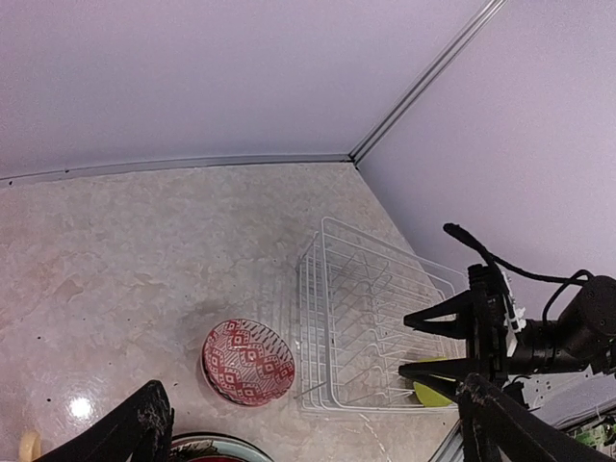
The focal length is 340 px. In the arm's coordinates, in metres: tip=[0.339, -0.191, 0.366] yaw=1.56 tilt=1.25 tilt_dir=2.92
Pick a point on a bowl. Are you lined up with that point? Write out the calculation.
Bowl: pixel (248, 366)
Spot straight below the gripper: (154, 448)
Offset right in the image ≈ 0.104 m
Offset up in the image ≈ 0.128 m
Image right, in the arm's axes = (cos(yaw), sin(yaw)) = (cos(1.56), sin(1.56)) = (0.011, 1.000)
Image up, in the arm's axes = (-sin(yaw), cos(yaw)) = (-1.000, 0.011)
Move = offset right * image right + offset up * image up = 0.104 * (0.011, 1.000) + 0.128 * (-1.000, 0.011) = (-0.127, 0.105) m
Target = tip + move = (0.339, -0.191) + (-0.127, 0.105) = (0.212, -0.086) m
Distance to move = sqrt((-0.127)^2 + 0.105^2) = 0.165 m
Lined up (within 0.02 m)? 0.165 >= 0.02, so no
